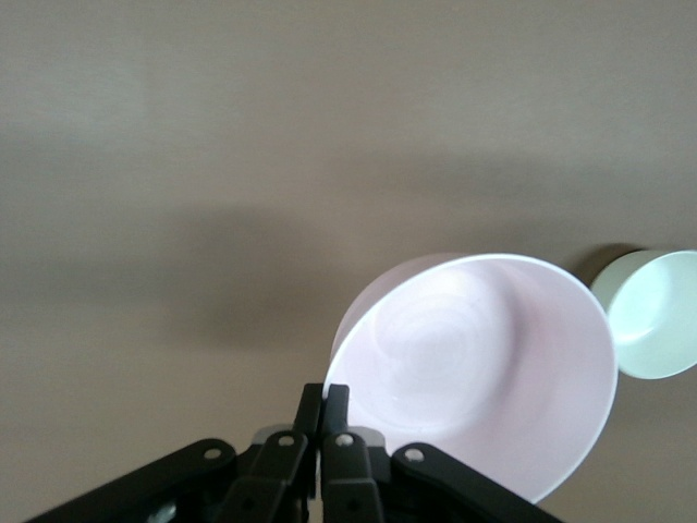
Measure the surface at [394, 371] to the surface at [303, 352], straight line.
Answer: Measured point to point, the surface at [394, 371] and the surface at [303, 352] are 180 millimetres apart.
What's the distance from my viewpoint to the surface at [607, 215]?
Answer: The range from the camera to the surface at [607, 215] is 369 millimetres.
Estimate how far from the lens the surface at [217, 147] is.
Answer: The image puts the surface at [217, 147] at a depth of 320 millimetres.
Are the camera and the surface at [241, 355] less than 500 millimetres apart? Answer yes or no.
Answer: Yes
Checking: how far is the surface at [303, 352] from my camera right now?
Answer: In camera coordinates, the surface at [303, 352] has a depth of 373 millimetres.
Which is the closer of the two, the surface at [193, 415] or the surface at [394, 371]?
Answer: Of the surface at [193, 415] and the surface at [394, 371], the lower depth value goes to the surface at [394, 371].
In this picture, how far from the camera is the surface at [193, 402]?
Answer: The image puts the surface at [193, 402] at a depth of 374 millimetres.
